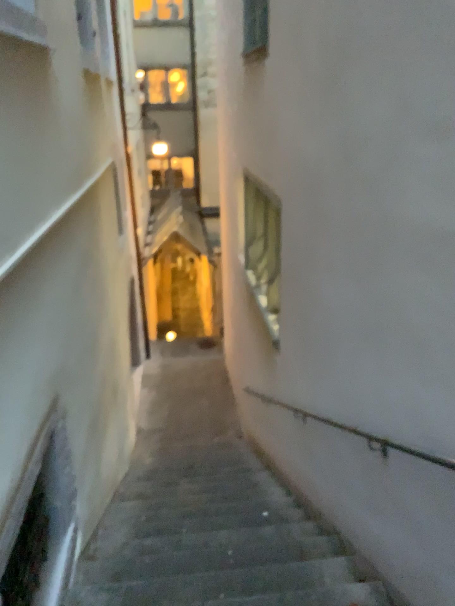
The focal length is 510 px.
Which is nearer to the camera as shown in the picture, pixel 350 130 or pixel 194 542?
pixel 350 130

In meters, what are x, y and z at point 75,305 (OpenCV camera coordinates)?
(-0.97, 0.06, 3.30)

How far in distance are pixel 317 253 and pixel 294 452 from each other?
184 cm

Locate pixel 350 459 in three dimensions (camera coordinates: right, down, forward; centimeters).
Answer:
(70, 93, 292)

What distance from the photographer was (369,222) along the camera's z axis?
241cm

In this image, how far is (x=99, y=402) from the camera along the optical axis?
409 cm

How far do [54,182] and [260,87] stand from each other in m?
2.39

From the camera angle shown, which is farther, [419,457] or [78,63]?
[78,63]

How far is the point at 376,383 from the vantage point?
246 centimetres

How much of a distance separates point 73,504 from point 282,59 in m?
3.38

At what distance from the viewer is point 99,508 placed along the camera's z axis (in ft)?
13.6

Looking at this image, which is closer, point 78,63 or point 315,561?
point 315,561

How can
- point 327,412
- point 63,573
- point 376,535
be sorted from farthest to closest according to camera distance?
point 327,412, point 63,573, point 376,535

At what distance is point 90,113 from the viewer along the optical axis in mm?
4375

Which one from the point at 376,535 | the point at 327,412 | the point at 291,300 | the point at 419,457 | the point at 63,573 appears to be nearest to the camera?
the point at 419,457

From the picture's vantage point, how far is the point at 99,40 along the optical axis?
497cm

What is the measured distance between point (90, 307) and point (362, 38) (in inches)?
102

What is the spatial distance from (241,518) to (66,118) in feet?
10.2

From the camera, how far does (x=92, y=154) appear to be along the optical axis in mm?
4348

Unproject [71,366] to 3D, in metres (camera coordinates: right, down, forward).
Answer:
(-0.95, 0.43, 3.13)

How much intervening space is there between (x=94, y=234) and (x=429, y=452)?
317 centimetres

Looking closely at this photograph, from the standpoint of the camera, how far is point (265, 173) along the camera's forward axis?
4.78 m

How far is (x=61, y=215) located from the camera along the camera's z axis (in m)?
3.05
